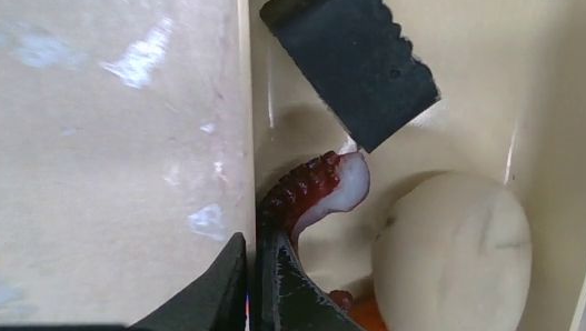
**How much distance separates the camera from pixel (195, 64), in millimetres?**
about 170 mm

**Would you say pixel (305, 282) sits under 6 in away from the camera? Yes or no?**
yes

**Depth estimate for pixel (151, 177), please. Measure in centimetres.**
about 19.0 cm

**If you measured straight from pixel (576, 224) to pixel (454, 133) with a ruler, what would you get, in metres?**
about 0.049 m

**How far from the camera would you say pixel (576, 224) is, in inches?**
about 6.0 in

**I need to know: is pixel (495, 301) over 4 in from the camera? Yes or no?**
yes

